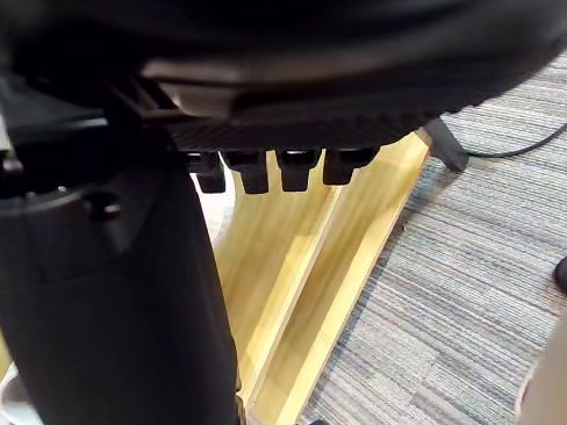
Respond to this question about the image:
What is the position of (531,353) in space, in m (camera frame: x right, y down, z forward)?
(0.338, 0.194, 0.489)

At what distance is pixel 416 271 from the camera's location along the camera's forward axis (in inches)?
23.14

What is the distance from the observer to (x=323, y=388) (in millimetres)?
644

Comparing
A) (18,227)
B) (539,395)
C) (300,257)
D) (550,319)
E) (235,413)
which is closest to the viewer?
(18,227)

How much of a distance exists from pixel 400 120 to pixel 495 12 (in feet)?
0.072

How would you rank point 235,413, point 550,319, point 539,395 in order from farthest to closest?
point 550,319 > point 539,395 > point 235,413

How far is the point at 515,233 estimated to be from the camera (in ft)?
1.719

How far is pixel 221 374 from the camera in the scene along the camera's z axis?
0.197ft

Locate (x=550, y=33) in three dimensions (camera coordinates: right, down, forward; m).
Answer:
(0.034, -0.023, 0.049)

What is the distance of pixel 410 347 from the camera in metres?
0.573

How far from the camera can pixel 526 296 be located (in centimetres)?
50.3

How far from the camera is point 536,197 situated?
51.8 centimetres

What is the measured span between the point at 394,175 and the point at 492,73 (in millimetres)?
497

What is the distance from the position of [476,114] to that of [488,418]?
452mm

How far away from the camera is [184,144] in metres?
0.062

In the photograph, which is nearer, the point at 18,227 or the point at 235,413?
the point at 18,227

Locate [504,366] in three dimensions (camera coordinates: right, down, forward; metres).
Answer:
(0.312, 0.218, 0.502)

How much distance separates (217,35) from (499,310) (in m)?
0.594

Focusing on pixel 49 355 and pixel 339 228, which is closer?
pixel 49 355

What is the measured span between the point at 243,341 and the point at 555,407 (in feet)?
1.000

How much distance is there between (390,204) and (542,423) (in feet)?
1.220

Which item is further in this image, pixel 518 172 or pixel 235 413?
pixel 518 172

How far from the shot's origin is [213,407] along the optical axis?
5.7 centimetres
